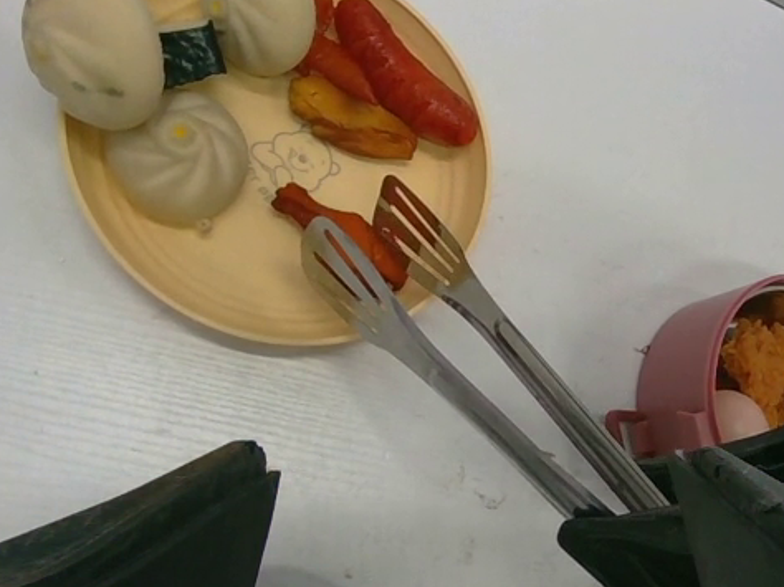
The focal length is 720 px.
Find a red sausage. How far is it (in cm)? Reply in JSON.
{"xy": [419, 100], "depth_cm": 35.8}
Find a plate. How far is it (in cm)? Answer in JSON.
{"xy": [224, 273], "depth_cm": 33.9}
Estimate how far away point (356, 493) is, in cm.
35.6
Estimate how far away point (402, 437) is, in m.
0.37
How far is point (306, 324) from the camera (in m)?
0.34
